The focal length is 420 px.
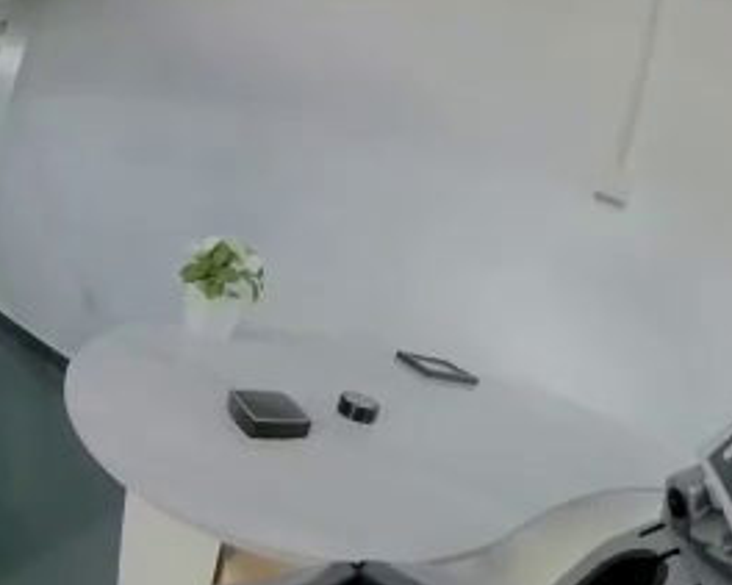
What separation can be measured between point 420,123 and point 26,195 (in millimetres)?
2025

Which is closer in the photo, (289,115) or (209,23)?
(289,115)

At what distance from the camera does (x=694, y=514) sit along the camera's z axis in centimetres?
16.4

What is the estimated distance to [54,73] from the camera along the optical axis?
1.83m

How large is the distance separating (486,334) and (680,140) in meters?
0.78

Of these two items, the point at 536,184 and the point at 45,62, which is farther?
the point at 45,62

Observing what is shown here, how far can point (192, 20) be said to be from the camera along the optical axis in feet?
5.00

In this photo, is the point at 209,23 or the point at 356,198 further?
the point at 209,23

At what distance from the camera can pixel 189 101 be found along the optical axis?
1501 mm

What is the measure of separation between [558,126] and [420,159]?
403 millimetres

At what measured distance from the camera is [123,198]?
5.220ft

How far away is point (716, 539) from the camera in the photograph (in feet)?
0.47

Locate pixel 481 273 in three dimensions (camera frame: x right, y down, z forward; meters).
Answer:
(0.320, -0.058, 1.154)

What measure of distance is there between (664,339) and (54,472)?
1.92m

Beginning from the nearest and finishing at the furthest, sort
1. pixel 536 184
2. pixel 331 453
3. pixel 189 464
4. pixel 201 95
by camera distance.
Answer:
pixel 189 464 < pixel 331 453 < pixel 536 184 < pixel 201 95

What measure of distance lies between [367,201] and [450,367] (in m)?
0.60

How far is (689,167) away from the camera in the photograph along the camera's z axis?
0.99 m

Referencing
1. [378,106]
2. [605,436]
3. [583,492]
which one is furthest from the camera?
[378,106]

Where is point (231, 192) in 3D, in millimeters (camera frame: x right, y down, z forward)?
(-462, -354, 1421)

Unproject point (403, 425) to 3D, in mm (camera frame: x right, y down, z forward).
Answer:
(46, 162, 492)

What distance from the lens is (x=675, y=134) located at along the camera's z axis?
1003mm

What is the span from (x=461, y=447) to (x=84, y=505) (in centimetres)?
123.8

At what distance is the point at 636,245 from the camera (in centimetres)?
102.7
